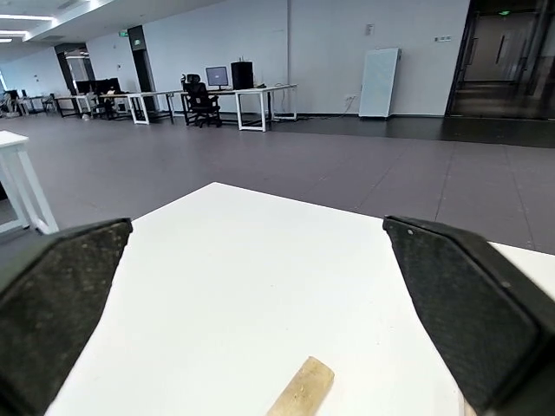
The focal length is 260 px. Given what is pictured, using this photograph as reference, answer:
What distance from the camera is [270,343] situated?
25.7 centimetres

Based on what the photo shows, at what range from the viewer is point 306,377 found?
21.9 centimetres

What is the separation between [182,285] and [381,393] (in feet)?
0.81

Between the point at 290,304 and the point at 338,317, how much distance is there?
0.06 meters

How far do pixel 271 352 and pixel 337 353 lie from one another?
2.40 inches

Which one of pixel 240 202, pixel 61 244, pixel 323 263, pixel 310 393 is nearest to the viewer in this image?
pixel 61 244

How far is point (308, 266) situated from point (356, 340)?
11.9 cm

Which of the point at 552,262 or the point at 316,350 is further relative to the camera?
the point at 552,262

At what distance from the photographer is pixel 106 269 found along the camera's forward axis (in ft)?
0.27

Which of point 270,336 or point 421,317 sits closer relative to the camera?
point 421,317

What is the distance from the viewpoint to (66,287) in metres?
0.07

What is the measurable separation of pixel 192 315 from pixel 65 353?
0.809 ft

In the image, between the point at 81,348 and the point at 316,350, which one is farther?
the point at 316,350

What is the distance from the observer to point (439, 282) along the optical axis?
0.229 feet

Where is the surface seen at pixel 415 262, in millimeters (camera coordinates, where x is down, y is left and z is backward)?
(14, -44, -79)

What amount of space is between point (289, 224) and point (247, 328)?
215 millimetres

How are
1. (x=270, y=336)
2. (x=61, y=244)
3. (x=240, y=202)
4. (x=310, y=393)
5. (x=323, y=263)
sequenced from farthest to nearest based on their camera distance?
(x=240, y=202) → (x=323, y=263) → (x=270, y=336) → (x=310, y=393) → (x=61, y=244)

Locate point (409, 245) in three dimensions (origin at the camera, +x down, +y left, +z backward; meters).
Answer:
(0.009, -0.043, -0.082)

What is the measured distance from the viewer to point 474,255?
6.0 cm

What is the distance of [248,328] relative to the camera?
27.4 centimetres

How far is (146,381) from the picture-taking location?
23.1 cm

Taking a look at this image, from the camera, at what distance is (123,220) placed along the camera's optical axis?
0.308 feet

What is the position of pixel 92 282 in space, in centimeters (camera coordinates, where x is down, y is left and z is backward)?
(1.9, 5.1, -7.6)
